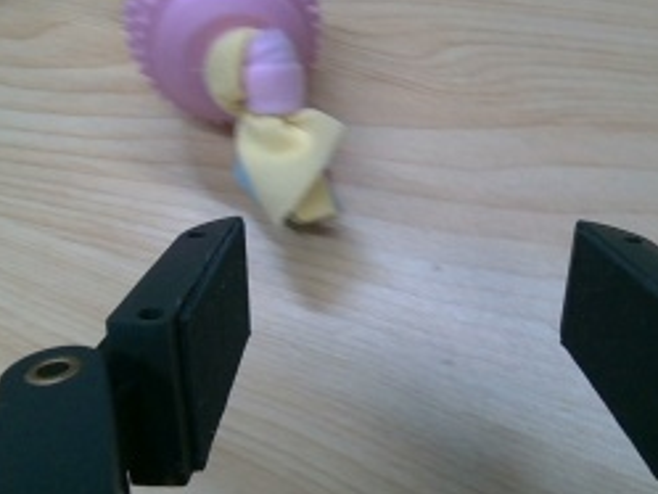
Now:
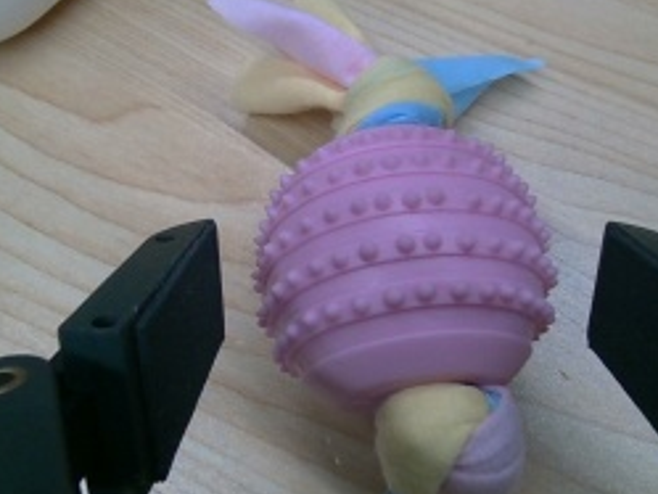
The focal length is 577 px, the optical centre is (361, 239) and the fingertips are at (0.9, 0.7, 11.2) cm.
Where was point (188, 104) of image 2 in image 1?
[88, 16]
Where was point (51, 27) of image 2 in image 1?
out of view
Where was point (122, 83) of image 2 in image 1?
[39, 15]
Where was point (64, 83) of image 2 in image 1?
out of view
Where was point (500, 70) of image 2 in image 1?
out of view
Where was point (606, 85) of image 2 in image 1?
out of view
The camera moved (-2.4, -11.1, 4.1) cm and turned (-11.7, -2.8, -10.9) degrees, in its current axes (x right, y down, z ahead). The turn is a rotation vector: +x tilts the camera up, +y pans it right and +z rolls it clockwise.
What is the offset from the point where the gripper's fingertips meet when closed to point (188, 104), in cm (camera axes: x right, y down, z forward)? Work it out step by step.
Same point in image 1: (88, 16)
Lens distortion: small
With the camera's turn undone = (88, 16) rotated by (11.7, 2.8, 10.9) degrees = (155, -178)
Disparity in y = -178 - 104 = -282 px
Pixels from centre = -178 - 239 = -417 px
Depth = (focal length × move down - pixels from centre × move ahead) / disparity = (577 × (-11.1) - (-417) × 4.1) / (-282) = (-6404.7 - (-1709.7)) / (-282) = -4695 / (-282) = 16.6 cm
Right of the camera = (x - centre x) × depth / focal length = (188 - 361) × 16.6 / 577 = -5.0 cm
Down from the camera = (y - centre y) × depth / focal length = (104 - 239) × 16.6 / 577 = -3.9 cm
Offset = (right, down, depth) - fingertips = (-5.0, -3.9, 16.6) - (0.9, 0.7, 11.2) = (-5.9, -4.6, 5.4) cm
Is that point where the fingertips would close? no
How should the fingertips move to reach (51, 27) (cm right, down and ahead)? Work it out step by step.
Same point in image 1: out of view, so can't triangulate
Estimated depth ≈ 17.7 cm
Right of the camera = (x - centre x) × depth / focal length = (51 - 361) × 17.7 / 577 = -9.5 cm
Down from the camera = (y - centre y) × depth / focal length = (27 - 239) × 17.7 / 577 = -6.5 cm
Offset = (right, down, depth) - fingertips = (-9.5, -6.5, 17.7) - (0.9, 0.7, 11.2) = (-10.4, -7.2, 6.5) cm
Is that point where the fingertips would close? no
